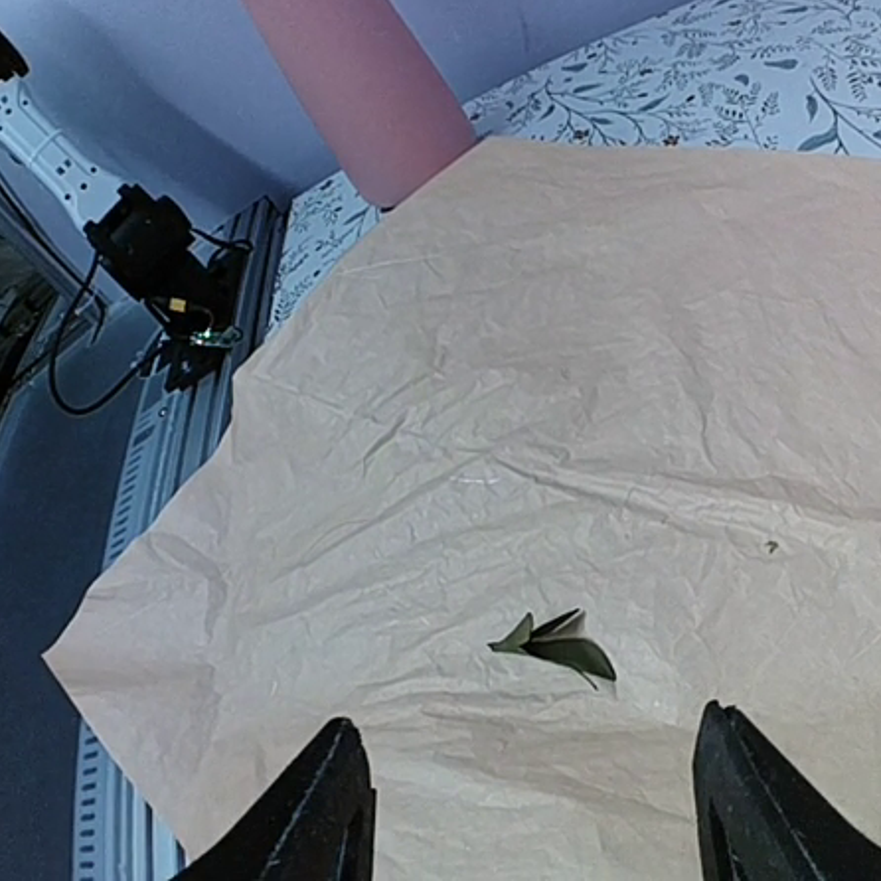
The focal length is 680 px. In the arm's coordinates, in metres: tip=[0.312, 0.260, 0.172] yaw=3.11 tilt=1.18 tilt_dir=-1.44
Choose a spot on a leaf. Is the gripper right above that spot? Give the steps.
Leaf: pixel (581, 654)
Spot straight below the gripper: (684, 807)
Offset right in the image ≈ -0.043 m
Offset up in the image ≈ 0.072 m
Image right, in the arm's axes = (cos(yaw), sin(yaw)) = (cos(3.11), sin(3.11)) = (-1.000, 0.032)
Image up, in the arm's axes = (-sin(yaw), cos(yaw)) = (-0.032, -1.000)
Move = offset right · image right + offset up · image up = -0.043 · (-1.000, 0.032) + 0.072 · (-0.032, -1.000) = (0.041, -0.073) m
Goal = tip + move = (0.312, 0.260) + (0.041, -0.073) = (0.353, 0.187) m
Distance to move = √(0.041² + (-0.073)²) = 0.084 m
Lined up (within 0.02 m)? 0.084 ≥ 0.02, so no
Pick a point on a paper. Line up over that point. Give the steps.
Paper: pixel (800, 417)
Spot straight below the gripper: (684, 807)
Offset right in the image ≈ 0.069 m
Offset up in the image ≈ 0.163 m
Image right, in the arm's axes = (cos(yaw), sin(yaw)) = (cos(3.11), sin(3.11)) = (-1.000, 0.032)
Image up, in the arm's axes = (-sin(yaw), cos(yaw)) = (-0.032, -1.000)
Move = offset right · image right + offset up · image up = 0.069 · (-1.000, 0.032) + 0.163 · (-0.032, -1.000) = (-0.074, -0.161) m
Goal = tip + move = (0.312, 0.260) + (-0.074, -0.161) = (0.238, 0.099) m
Distance to move = √((-0.074)² + (-0.161)²) = 0.177 m
Lined up before the move (within 0.02 m)? 0.177 ≥ 0.02, so no
